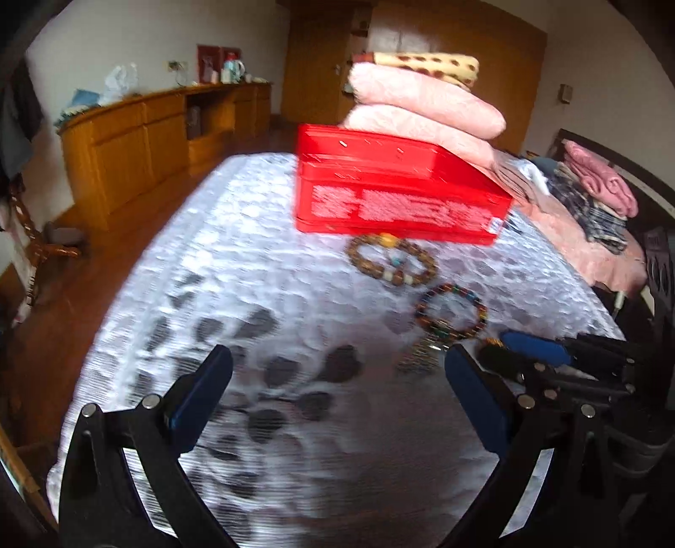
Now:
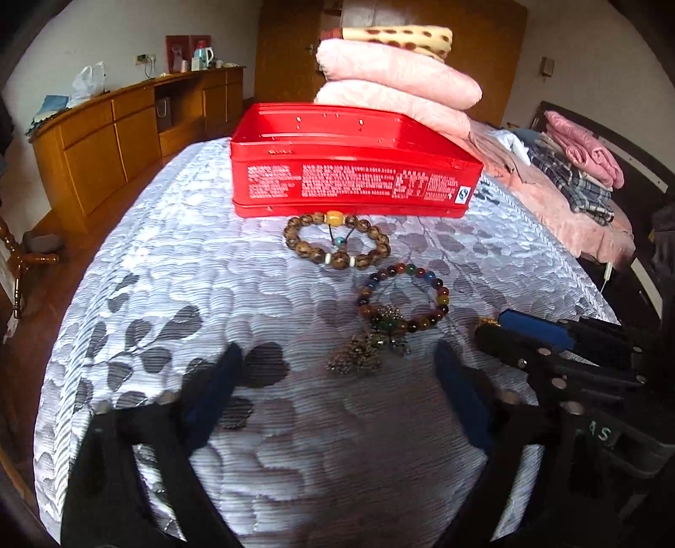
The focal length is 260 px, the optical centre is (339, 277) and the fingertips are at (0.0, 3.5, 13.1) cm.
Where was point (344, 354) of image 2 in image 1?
[408, 357]
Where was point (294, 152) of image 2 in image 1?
[359, 178]
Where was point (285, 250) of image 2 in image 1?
[348, 266]
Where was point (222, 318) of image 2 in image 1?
[297, 321]
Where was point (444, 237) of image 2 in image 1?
[479, 262]
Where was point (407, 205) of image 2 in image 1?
[447, 232]
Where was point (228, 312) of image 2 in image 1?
[303, 316]
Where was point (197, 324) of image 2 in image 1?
[272, 326]
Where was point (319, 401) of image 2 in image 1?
[389, 396]
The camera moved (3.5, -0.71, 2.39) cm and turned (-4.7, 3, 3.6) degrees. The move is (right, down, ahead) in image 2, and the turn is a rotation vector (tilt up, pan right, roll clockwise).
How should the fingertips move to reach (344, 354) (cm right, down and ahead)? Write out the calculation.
Match in image 1: (408, 357)
Lens distortion: too large to triangulate
Depth: about 13.5 cm
Right of the camera: about 0.3 cm
Down from the camera: about 4.2 cm
From the fingertips = (right, down, depth) - fingertips = (0.3, 4.2, 13.5) - (0.0, 3.5, 13.1) = (0.3, 0.7, 0.4) cm
Would closing now pinch that exact spot? yes
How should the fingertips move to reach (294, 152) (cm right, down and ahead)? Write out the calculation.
Match in image 1: (359, 178)
Lens distortion: too large to triangulate
Depth: about 18.0 cm
Right of the camera: about -3.5 cm
Down from the camera: about -9.5 cm
From the fingertips = (right, down, depth) - fingertips = (-3.5, -9.5, 18.0) - (0.0, 3.5, 13.1) = (-3.5, -13.0, 4.9) cm
Would closing now pinch that exact spot? no
